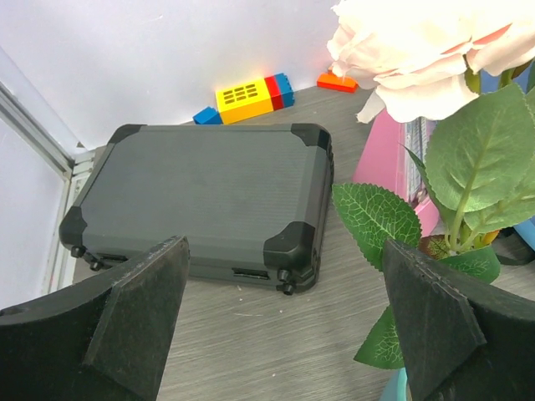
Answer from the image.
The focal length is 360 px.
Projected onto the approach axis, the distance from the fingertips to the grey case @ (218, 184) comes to 22.8 cm.
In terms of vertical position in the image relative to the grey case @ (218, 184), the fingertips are further down.
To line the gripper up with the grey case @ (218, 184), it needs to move 8.7 cm left.
